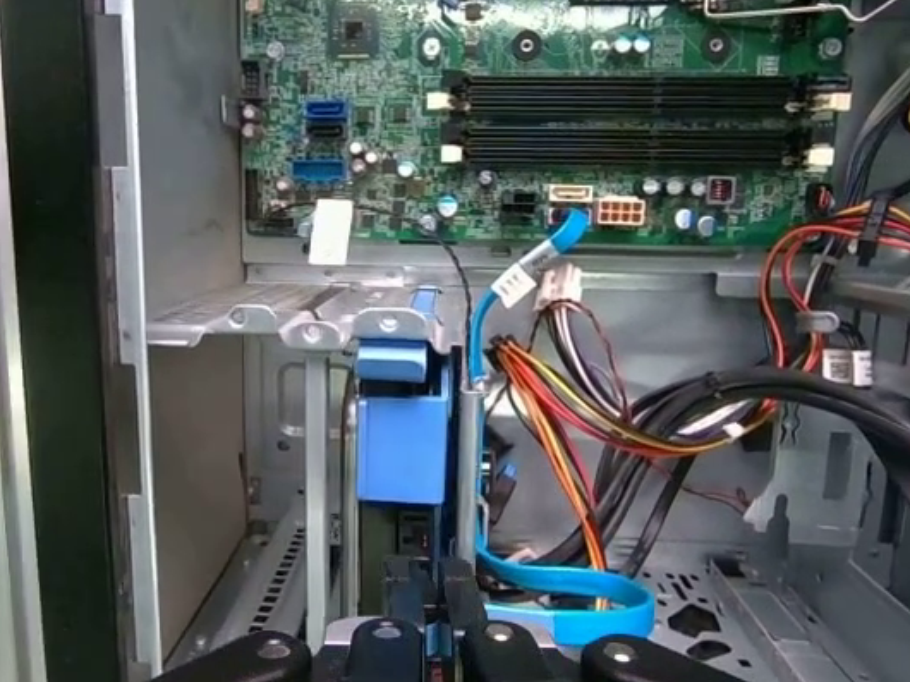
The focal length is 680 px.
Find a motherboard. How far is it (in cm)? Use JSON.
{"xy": [476, 69], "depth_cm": 28.5}
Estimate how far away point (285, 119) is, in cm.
29.6
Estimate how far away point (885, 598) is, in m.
0.239
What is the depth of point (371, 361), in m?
0.158
